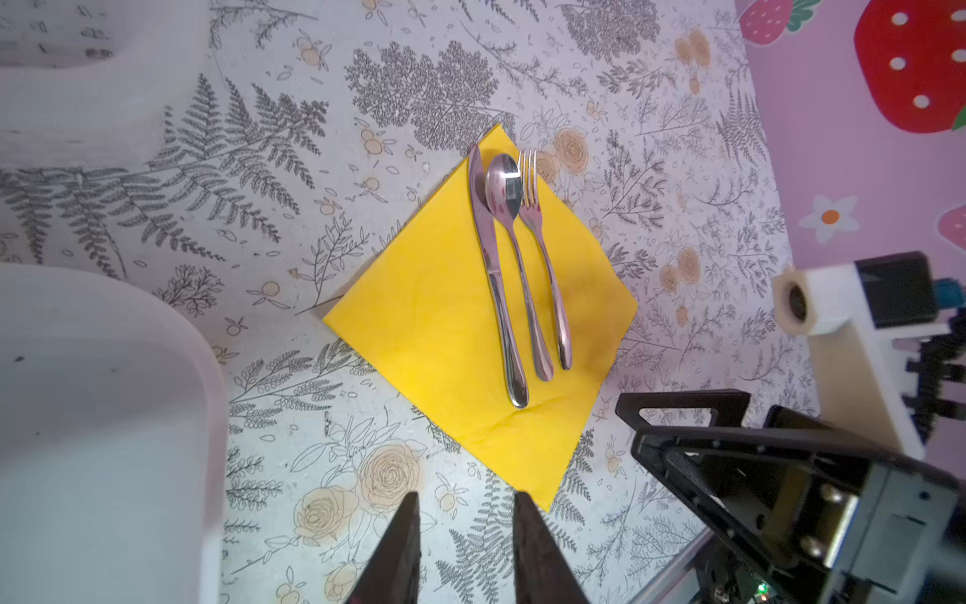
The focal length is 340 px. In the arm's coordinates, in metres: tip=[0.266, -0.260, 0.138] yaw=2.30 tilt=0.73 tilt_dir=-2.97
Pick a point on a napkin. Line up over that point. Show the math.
Napkin: at (414, 315)
Where the gripper would land: (375, 434)
Gap right in the image ≈ 0.022 m
Gap up in the image ≈ 0.069 m
Image right, in the arm's axes = (cos(yaw), sin(yaw)) = (cos(2.30), sin(2.30)) = (-0.666, 0.746)
Image up, in the arm's axes = (-sin(yaw), cos(yaw)) = (-0.746, -0.666)
Move = gap right × image right + gap up × image up = 0.022 × (-0.666, 0.746) + 0.069 × (-0.746, -0.666) = (-0.066, -0.030) m
Goal = tip + move = (0.266, -0.260) + (-0.066, -0.030) = (0.200, -0.290) m
Length of the move = √((-0.066)² + (-0.030)²) = 0.072 m
Lined up before the move (within 0.02 m)? 0.072 ≥ 0.02, so no
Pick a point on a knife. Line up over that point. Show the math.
Knife: at (478, 177)
Where the gripper would land: (375, 434)
Gap right in the image ≈ 0.069 m
Gap up in the image ≈ 0.170 m
Image right, in the arm's axes = (cos(yaw), sin(yaw)) = (cos(2.30), sin(2.30)) = (-0.666, 0.746)
Image up, in the arm's axes = (-sin(yaw), cos(yaw)) = (-0.746, -0.666)
Move = gap right × image right + gap up × image up = 0.069 × (-0.666, 0.746) + 0.170 × (-0.746, -0.666) = (-0.173, -0.062) m
Goal = tip + move = (0.266, -0.260) + (-0.173, -0.062) = (0.093, -0.322) m
Length of the move = √((-0.173)² + (-0.062)²) = 0.184 m
Lined up before the move (within 0.02 m)? 0.184 ≥ 0.02, so no
